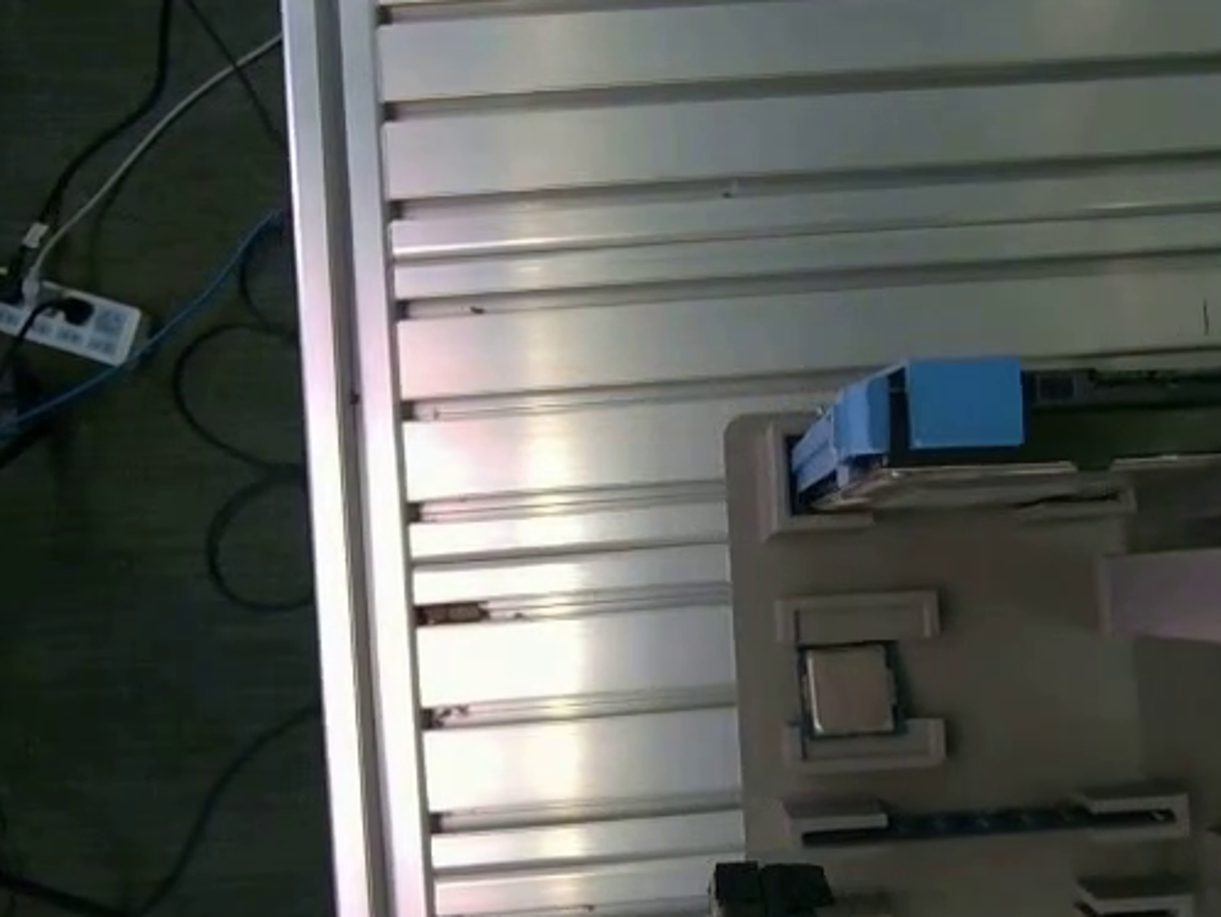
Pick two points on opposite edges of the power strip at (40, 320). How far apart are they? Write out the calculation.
Physical span ~ 7.5 cm
Endpoints: (34, 343), (52, 284)
Span in pixels = sqrt((52 - 34)**2 + (343 - 284)**2) = 62 px
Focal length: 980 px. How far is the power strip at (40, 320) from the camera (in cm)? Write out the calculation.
Distance = focal length * physical span / span in pixels = 980 * 7.5 / 62 = 118.5 cm
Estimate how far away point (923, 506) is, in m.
0.36
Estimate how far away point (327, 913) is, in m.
1.19
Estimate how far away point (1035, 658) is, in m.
0.37
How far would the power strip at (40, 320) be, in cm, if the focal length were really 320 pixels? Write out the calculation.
Distance = focal length * physical span / span in pixels = 320 * 7.5 / 62 = 38.7 cm
